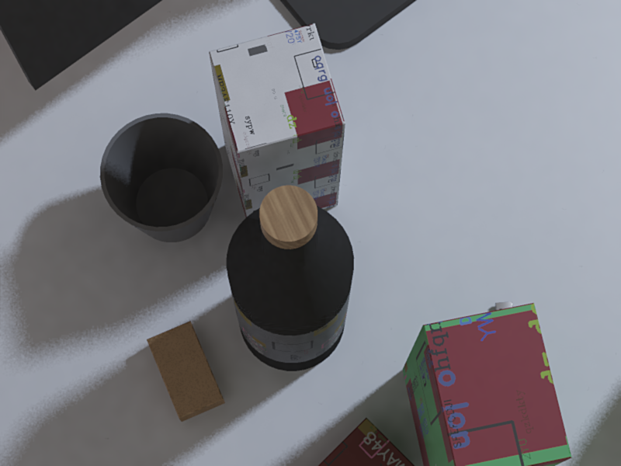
- How far off is point 578,272 from the box at 185,371? Roughly is fine. Tell me briefly.
- Around 292 mm, point to point.
- How far into the scene is the bottle at 290,279, counting from the camera? Roughly is fine. Tell me briefly.
- 810 mm from the camera.
- If I drew a straight line from the bottle at 290,279 to the cup at 162,175, how long would it be? Roughly is fine. Answer in a sentence.
- They're about 274 mm apart.
- Length of the straight line joining point 551,332 and point 157,119? Roughly is fine. Tell me briefly.
- About 319 mm, straight-line.
- Give the depth of point 348,246 relative to the camera. Roughly is fine. Tell me briefly.
- 852 mm.
- How far is the cup at 162,175 from where the picture was taken? Roughly is fine. Tell me briefly.
- Approximately 1057 mm.
- Point 219,401 and point 348,246: distance? Roughly is fine. Tell me briefly.
- Just about 205 mm.
